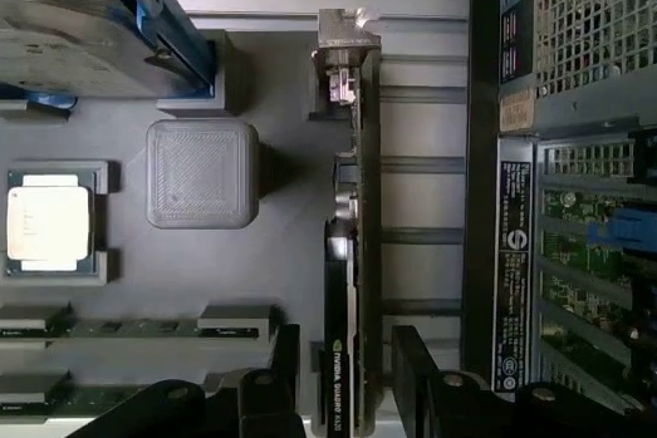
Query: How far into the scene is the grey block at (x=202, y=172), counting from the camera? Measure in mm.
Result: about 127 mm
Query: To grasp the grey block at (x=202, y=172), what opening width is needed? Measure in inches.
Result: about 1.1 in
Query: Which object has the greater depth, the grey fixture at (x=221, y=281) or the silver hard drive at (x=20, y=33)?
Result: the grey fixture
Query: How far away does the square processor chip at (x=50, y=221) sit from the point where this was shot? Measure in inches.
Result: about 9.8 in
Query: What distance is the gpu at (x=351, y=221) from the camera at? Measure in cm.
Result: about 19.4 cm
